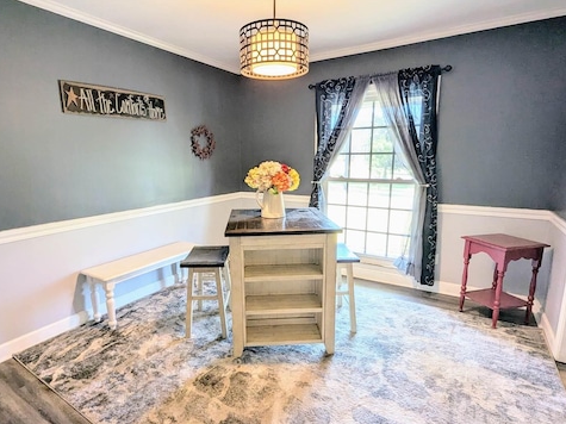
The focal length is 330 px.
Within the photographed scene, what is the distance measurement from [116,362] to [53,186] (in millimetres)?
1407

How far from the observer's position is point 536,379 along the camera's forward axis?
7.07ft

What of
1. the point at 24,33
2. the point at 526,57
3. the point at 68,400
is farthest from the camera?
the point at 526,57

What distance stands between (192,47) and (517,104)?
10.0 feet

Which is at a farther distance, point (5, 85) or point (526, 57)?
point (526, 57)

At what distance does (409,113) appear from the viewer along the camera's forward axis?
3.30 metres

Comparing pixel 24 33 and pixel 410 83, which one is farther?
pixel 410 83

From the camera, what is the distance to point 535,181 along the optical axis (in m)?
2.97

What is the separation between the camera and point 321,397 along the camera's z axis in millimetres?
1959

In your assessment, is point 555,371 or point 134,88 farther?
point 134,88

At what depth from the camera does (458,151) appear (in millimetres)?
3230

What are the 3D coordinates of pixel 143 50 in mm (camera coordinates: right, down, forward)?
(-1320, -1521, 3033)

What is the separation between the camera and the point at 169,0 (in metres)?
2.31

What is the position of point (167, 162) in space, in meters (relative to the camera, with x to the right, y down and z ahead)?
(-1.22, -0.52, 3.39)

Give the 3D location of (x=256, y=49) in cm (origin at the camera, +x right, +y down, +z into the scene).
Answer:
(-15, -88, 178)

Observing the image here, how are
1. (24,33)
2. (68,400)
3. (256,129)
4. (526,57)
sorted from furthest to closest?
(256,129), (526,57), (24,33), (68,400)

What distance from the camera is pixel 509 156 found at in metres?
3.04

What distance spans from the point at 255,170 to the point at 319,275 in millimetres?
851

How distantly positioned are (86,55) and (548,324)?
13.8 feet

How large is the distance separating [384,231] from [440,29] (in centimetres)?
201

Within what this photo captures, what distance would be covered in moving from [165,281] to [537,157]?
368 centimetres

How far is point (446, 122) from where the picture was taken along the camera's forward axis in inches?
127

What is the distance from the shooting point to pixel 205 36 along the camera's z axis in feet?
9.98
